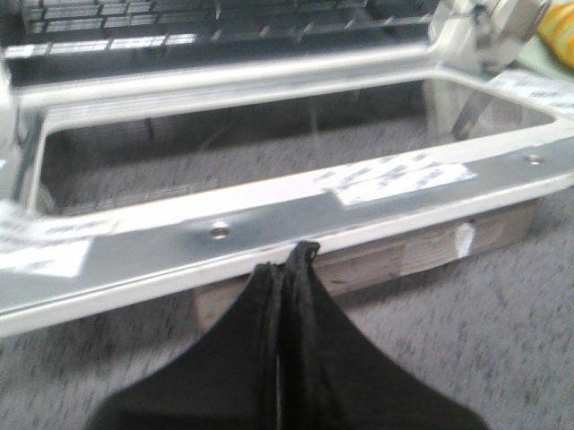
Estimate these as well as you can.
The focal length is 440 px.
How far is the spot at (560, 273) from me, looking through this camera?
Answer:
roughly 25 centimetres
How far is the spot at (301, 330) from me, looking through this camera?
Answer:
roughly 9 centimetres
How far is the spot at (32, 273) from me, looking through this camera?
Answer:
roughly 14 centimetres
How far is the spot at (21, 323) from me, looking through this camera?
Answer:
roughly 13 centimetres
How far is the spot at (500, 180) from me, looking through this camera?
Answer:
roughly 19 centimetres
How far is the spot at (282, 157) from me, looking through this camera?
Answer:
roughly 28 centimetres
